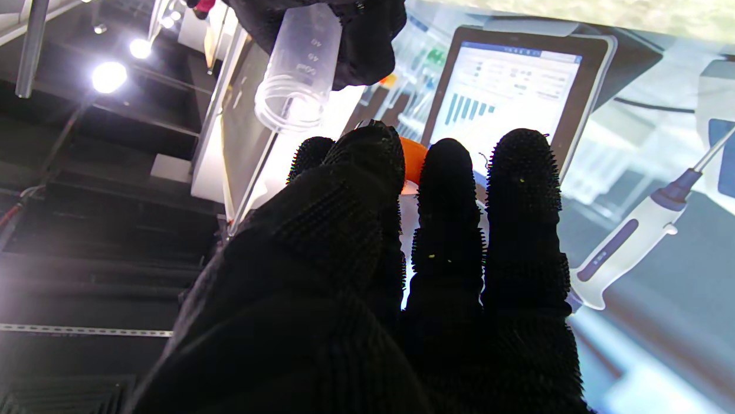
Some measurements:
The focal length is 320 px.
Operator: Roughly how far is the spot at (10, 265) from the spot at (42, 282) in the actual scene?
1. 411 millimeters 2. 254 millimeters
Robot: 2
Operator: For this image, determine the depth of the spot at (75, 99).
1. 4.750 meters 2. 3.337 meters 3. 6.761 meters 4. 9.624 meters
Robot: 2
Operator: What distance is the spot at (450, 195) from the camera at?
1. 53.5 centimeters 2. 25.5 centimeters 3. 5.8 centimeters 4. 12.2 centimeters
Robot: 4
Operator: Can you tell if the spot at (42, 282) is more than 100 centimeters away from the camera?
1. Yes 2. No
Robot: 1
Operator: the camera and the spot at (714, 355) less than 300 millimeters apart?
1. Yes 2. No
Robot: 2
